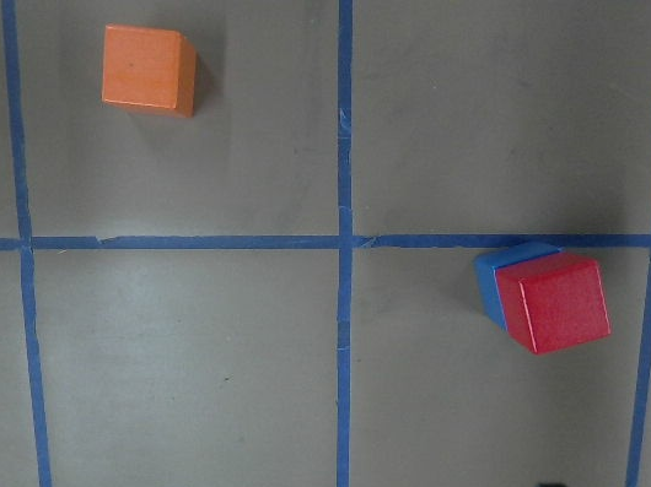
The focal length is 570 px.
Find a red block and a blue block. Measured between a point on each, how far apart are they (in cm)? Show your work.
Red block: at (550, 293), depth ≈ 34.2 cm
Blue block: at (490, 263), depth ≈ 40.2 cm
Gap across the image ≈ 2.8 cm
Depth gap = 40.2 - 34.2 = 6.0 cm
Total distance = sqrt(gap across the image^2 + depth gap^2) = sqrt(2.8^2 + 6.0^2) = 6.6 cm
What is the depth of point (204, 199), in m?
0.429
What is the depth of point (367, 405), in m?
0.457
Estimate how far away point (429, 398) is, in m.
0.455
